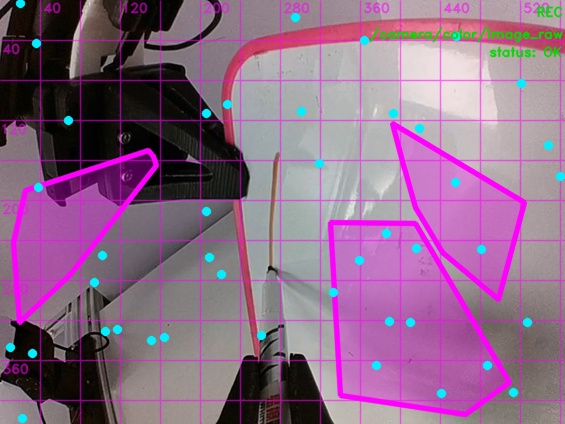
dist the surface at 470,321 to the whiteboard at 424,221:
3.6 cm
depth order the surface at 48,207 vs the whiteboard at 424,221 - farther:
the surface at 48,207
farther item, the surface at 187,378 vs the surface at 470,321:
the surface at 187,378
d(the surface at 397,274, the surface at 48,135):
16.0 cm
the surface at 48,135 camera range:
11.3 cm
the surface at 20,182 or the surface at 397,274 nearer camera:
the surface at 397,274
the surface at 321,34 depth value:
8.0 cm
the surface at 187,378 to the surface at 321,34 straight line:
38.0 cm
